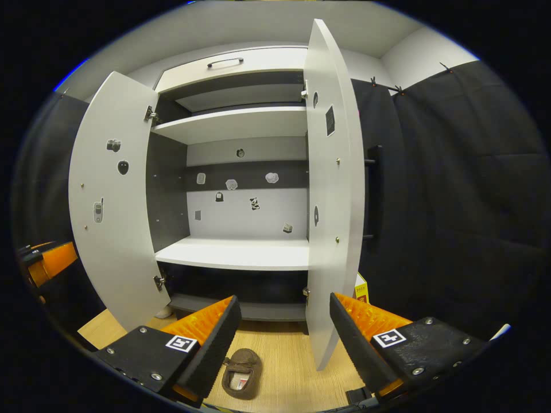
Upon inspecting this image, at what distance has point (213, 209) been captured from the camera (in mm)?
737

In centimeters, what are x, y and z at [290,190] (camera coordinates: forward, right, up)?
(72.1, 6.0, 7.1)

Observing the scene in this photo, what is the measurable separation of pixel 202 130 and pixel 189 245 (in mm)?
470

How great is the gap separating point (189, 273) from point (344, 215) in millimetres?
759

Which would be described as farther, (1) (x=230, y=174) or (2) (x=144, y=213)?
(1) (x=230, y=174)

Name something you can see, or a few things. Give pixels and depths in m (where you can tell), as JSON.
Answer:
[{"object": "open white shoe cabinet", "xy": [233, 252], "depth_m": 0.547}, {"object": "pale wood-grain floor", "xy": [290, 366]}]

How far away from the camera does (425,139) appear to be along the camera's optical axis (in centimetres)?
71.0

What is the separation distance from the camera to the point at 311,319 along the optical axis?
358 millimetres

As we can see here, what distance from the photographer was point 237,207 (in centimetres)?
73.5

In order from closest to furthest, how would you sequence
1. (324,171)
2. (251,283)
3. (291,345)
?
(324,171) → (291,345) → (251,283)

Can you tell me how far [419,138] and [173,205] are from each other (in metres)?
1.32

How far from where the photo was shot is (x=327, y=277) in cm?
24.7

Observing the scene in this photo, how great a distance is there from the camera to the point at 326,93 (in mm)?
210

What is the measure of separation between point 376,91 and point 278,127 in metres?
0.91

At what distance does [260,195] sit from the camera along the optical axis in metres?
0.73

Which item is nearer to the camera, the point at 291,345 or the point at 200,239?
the point at 291,345

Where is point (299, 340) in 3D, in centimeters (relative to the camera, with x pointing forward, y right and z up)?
(46.0, 8.0, -52.0)

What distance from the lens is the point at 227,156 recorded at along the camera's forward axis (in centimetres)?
71.6
